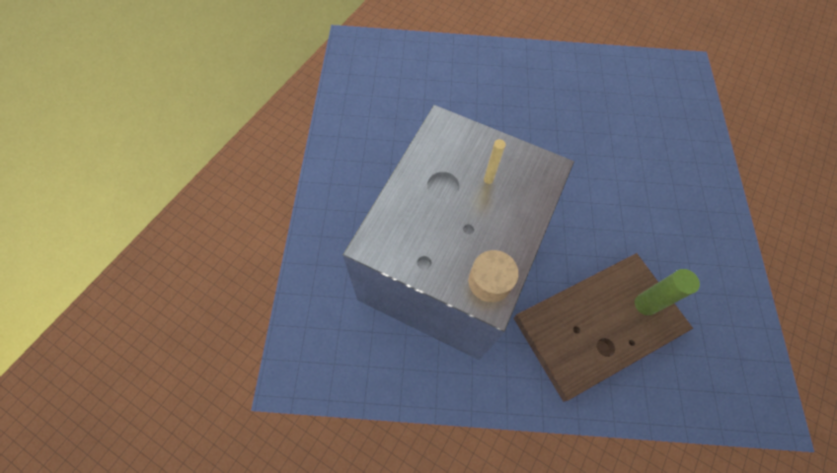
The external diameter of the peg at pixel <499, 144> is 6 millimeters.
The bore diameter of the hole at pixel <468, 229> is 6 millimeters.
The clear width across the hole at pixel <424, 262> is 7 millimeters.
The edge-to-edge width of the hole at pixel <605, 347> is 12 millimeters.
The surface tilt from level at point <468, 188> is 0 degrees.
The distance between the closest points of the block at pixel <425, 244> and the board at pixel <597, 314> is 9 millimeters.
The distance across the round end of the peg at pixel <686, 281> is 15 millimeters.
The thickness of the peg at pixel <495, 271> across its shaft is 22 millimeters.
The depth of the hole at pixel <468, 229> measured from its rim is 3 millimeters.
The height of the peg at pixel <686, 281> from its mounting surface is 47 millimeters.
